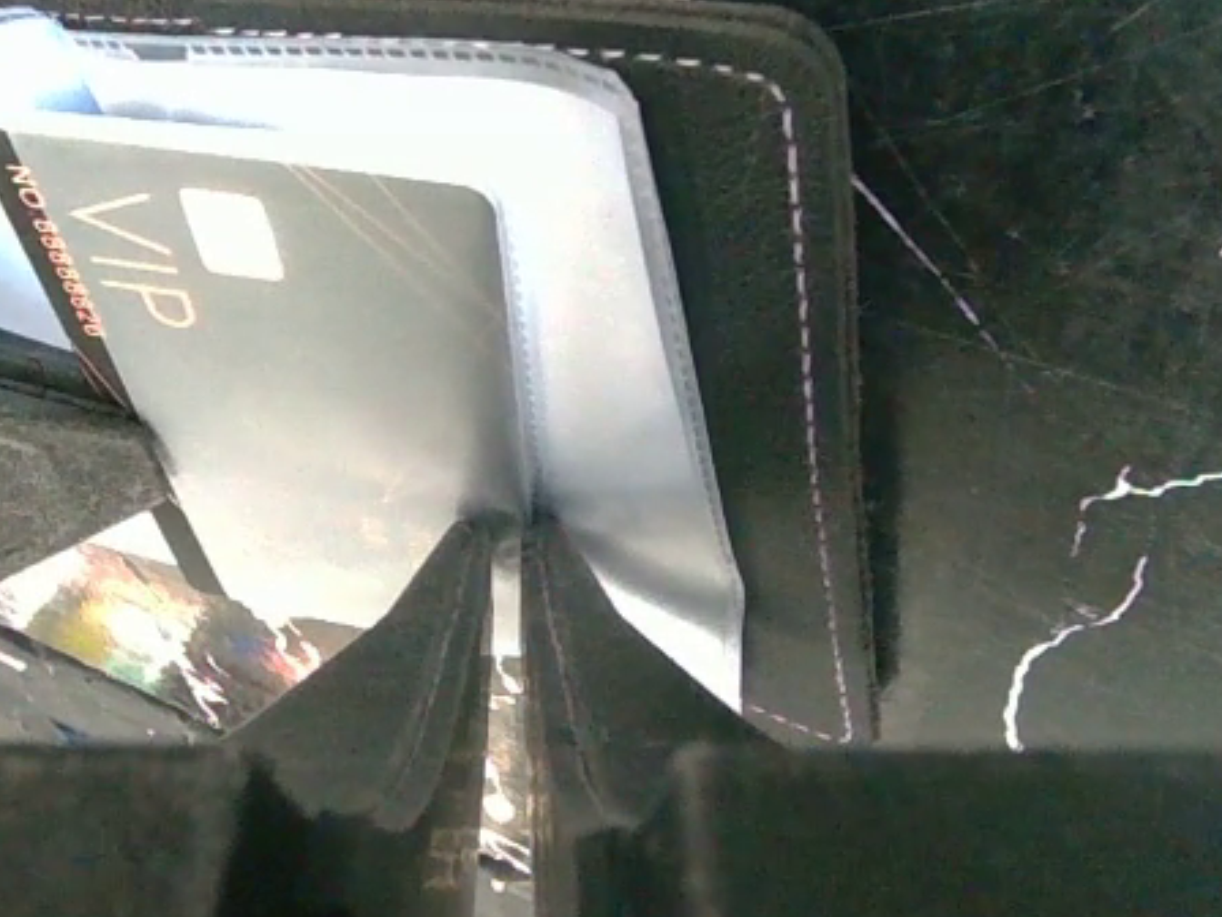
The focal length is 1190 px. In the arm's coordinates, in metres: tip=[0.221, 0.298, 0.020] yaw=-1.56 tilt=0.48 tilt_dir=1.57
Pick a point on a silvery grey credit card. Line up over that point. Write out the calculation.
Silvery grey credit card: at (279, 293)
Spot straight below the gripper: (481, 484)
Error right in the picture ≈ -0.016 m
Error up in the picture ≈ 0.039 m
Picture right, in the arm's axes = (cos(yaw), sin(yaw)) = (cos(-1.56), sin(-1.56)) = (0.011, -1.000)
Picture up, in the arm's axes = (-sin(yaw), cos(yaw)) = (1.000, 0.011)
Move = error right * picture right + error up * picture up = -0.016 * (0.011, -1.000) + 0.039 * (1.000, 0.011) = (0.039, 0.016) m
New position = tip + move = (0.221, 0.298) + (0.039, 0.016) = (0.260, 0.314) m
Distance to move = sqrt(0.039^2 + 0.016^2) = 0.042 m
Lined up before moving (within 0.02 m)? 0.042 >= 0.02, so no
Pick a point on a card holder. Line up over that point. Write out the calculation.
Card holder: at (729, 66)
Spot straight below the gripper: (481, 484)
Error right in the picture ≈ 0.025 m
Error up in the picture ≈ 0.074 m
Picture right, in the arm's axes = (cos(yaw), sin(yaw)) = (cos(-1.56), sin(-1.56)) = (0.011, -1.000)
Picture up, in the arm's axes = (-sin(yaw), cos(yaw)) = (1.000, 0.011)
Move = error right * picture right + error up * picture up = 0.025 * (0.011, -1.000) + 0.074 * (1.000, 0.011) = (0.074, -0.024) m
New position = tip + move = (0.221, 0.298) + (0.074, -0.024) = (0.295, 0.274) m
Distance to move = sqrt(0.074^2 + (-0.024)^2) = 0.078 m
Lined up before moving (within 0.02 m)? 0.078 >= 0.02, so no
